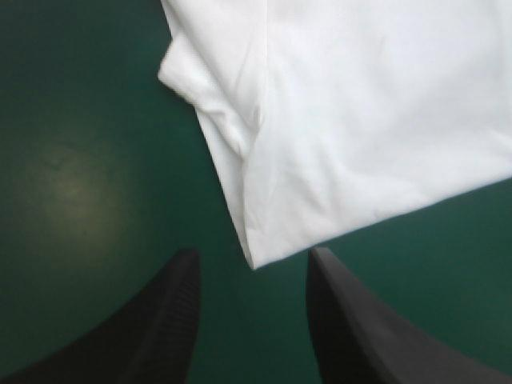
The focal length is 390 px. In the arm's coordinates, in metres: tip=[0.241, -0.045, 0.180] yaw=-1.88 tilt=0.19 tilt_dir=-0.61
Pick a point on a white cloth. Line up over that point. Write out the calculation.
White cloth: at (350, 114)
Going straight down, the gripper lands at: (245, 201)
Gap right in the picture ~ 0.056 m
Gap up in the picture ~ 0.043 m
Picture right, in the arm's axes = (cos(yaw), sin(yaw)) = (cos(-1.88), sin(-1.88)) = (-0.304, -0.953)
Picture up, in the arm's axes = (-sin(yaw), cos(yaw)) = (0.953, -0.304)
Move = gap right * picture right + gap up * picture up = 0.056 * (-0.304, -0.953) + 0.043 * (0.953, -0.304) = (0.024, -0.066) m
New position = tip + move = (0.241, -0.045) + (0.024, -0.066) = (0.265, -0.111) m
Length of the move = sqrt(0.024**2 + (-0.066)**2) = 0.070 m
Lined up before moving (within 0.02 m)? 0.070 >= 0.02, so no
